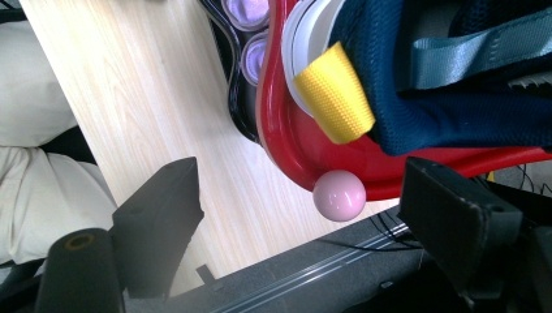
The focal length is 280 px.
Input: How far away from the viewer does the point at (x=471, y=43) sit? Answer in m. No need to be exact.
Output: 0.11m
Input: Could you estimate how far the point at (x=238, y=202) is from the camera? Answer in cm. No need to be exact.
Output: 52cm
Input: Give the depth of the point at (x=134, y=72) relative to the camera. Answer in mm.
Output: 432mm
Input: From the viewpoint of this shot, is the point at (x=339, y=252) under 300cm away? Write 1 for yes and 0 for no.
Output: 1
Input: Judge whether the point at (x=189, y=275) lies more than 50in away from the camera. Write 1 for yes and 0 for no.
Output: 0
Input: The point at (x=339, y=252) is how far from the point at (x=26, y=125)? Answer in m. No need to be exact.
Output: 1.23m
